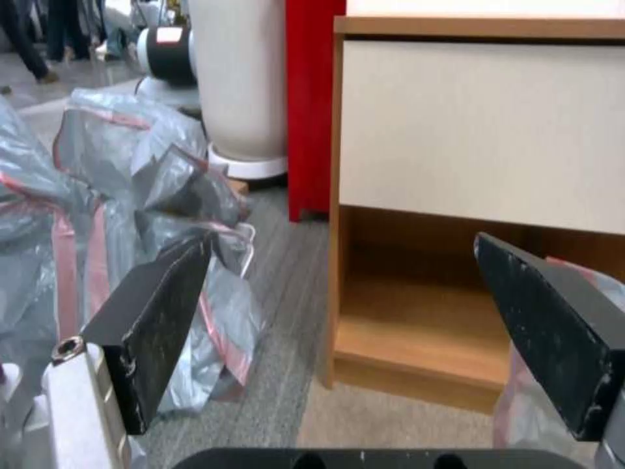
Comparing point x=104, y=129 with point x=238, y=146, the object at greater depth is point x=238, y=146.
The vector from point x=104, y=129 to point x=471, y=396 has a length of 77.7 centimetres.
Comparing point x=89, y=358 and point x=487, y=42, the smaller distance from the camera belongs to point x=89, y=358.
